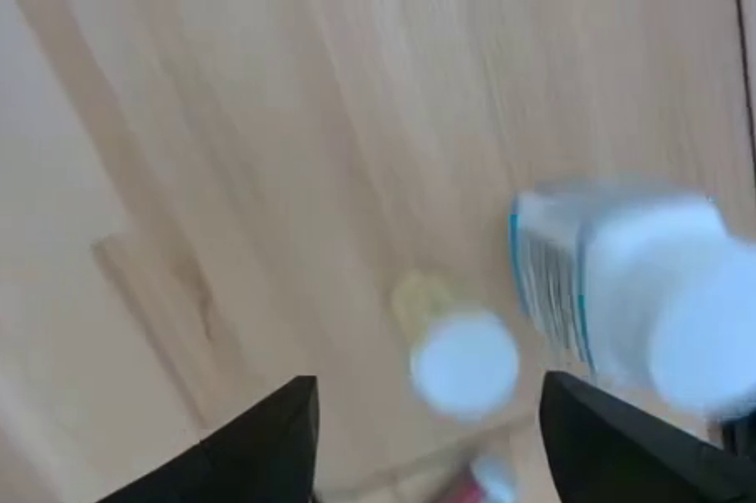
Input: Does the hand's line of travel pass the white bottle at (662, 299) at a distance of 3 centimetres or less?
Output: No
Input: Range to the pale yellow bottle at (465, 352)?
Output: 13.5 centimetres
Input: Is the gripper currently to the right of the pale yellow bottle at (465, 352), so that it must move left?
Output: No
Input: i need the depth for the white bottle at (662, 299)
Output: 11.5 centimetres
